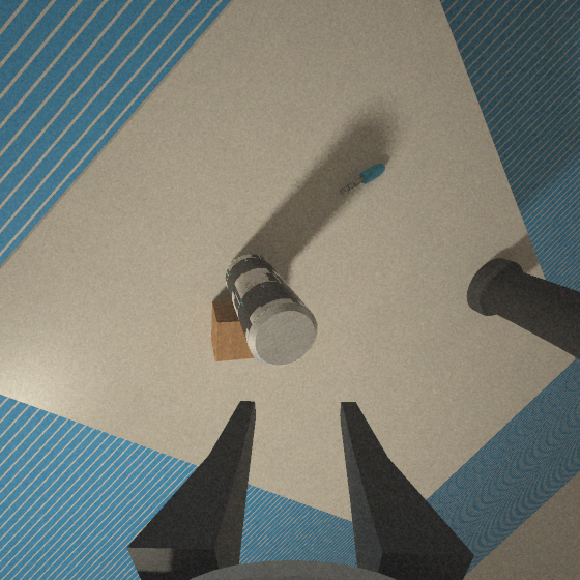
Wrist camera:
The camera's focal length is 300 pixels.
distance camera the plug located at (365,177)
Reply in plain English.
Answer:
31.7 cm or so.
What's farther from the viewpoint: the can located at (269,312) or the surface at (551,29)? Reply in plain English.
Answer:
The surface at (551,29) is further.
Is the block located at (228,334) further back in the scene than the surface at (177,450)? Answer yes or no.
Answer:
No
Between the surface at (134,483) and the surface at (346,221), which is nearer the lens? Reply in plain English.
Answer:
The surface at (346,221) is closest.
